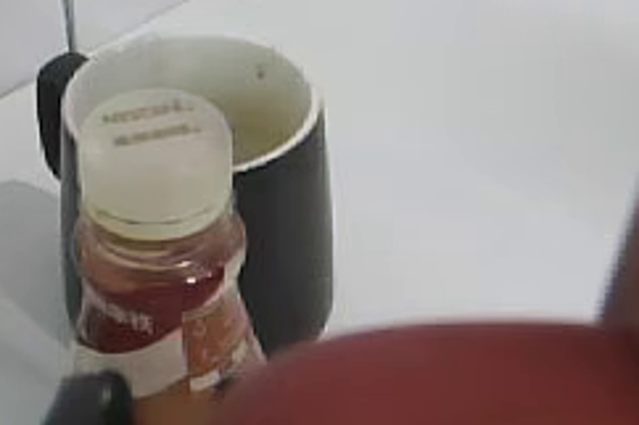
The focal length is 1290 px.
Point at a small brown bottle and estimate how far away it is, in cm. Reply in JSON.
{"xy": [159, 236], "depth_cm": 27.0}
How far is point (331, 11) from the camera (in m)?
0.625
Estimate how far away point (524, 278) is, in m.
0.459
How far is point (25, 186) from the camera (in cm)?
51.9
